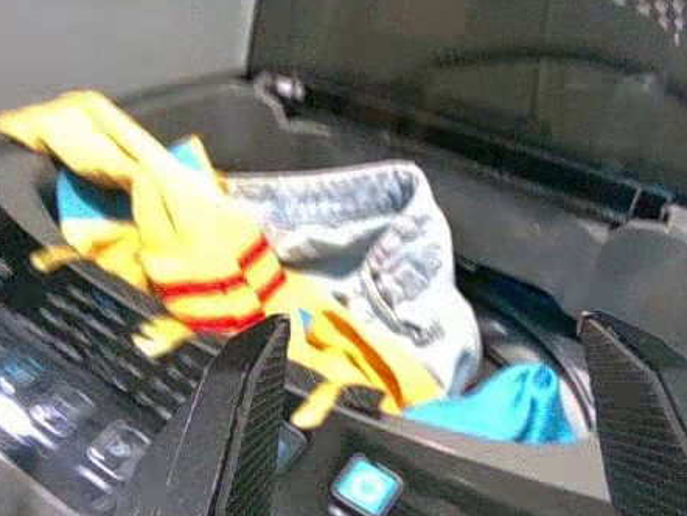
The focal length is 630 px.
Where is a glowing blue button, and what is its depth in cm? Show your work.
Location: (366, 484)
Edge pixels: (341, 472), (393, 505)
Size in the image = √((393 - 341)² + (505 - 472)²) = 62 px
Actual size ≈ 1.9 cm
Distance = focal length · actual size / size in the image = 630 · 1.9 / 62 = 19.3 cm
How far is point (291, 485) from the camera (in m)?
0.189
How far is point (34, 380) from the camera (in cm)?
22.3
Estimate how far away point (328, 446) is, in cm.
20.2
